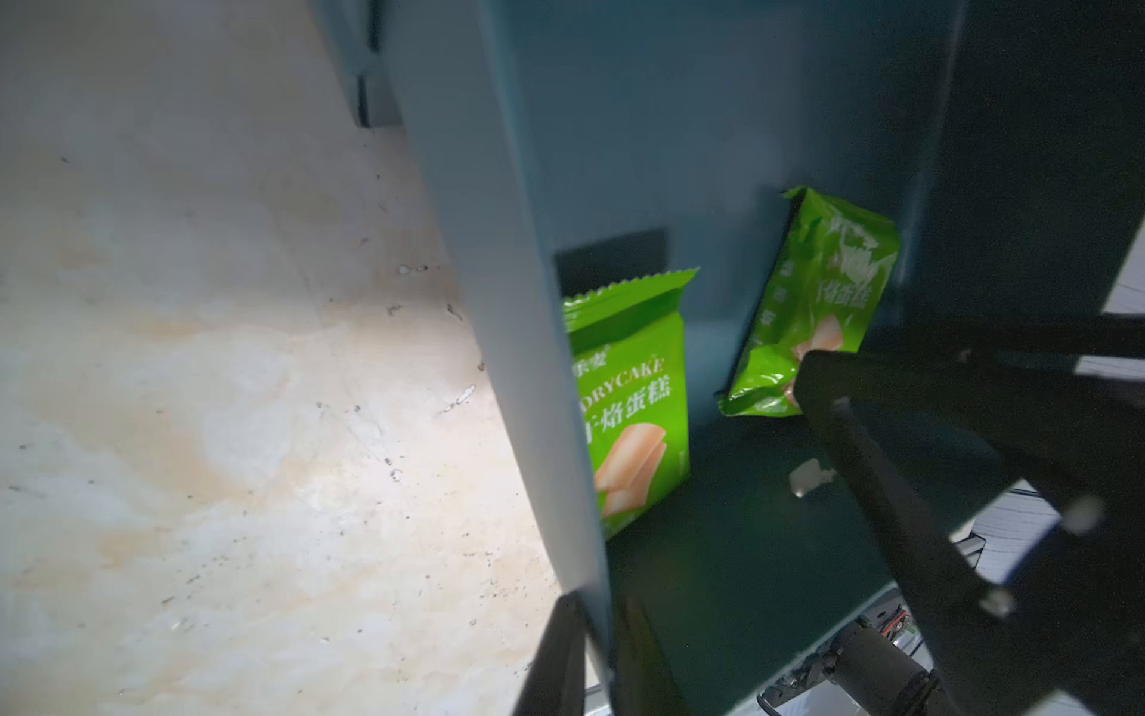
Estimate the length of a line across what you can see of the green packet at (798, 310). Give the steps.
Actual span ≈ 3.8 cm
Endpoints: (762, 299), (864, 332)
Apparent span = √((864 - 762)² + (332 - 299)²) = 107 px
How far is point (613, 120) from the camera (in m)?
0.097
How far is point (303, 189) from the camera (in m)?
0.130
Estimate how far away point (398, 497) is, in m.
0.172
